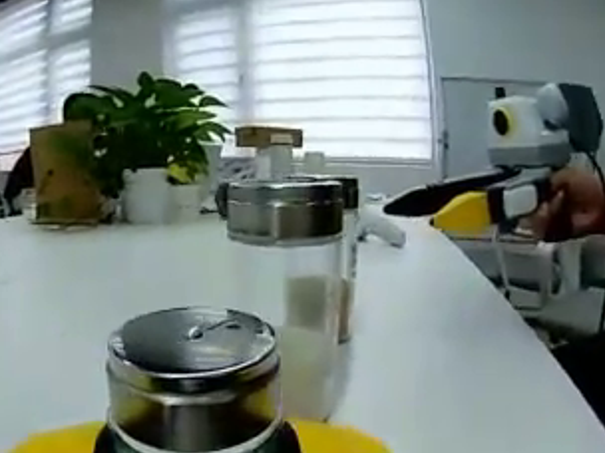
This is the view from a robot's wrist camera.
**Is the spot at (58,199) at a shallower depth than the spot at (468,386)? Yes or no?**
no

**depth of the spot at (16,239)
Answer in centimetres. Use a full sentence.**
The picture puts the spot at (16,239) at a depth of 68.0 centimetres.

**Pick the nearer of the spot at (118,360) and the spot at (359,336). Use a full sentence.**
Comparing the spot at (118,360) and the spot at (359,336), the smaller distance from the camera belongs to the spot at (118,360).

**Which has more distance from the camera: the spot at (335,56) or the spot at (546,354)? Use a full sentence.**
Seen from the camera, of the spot at (546,354) and the spot at (335,56) the further one is the spot at (335,56).

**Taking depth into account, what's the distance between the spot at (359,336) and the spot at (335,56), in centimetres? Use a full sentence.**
The spot at (335,56) lies at a distance from the spot at (359,336) of about 234.9 centimetres.

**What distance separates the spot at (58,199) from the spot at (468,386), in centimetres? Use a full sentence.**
Going straight from the spot at (58,199) to the spot at (468,386) covers 92.4 centimetres.

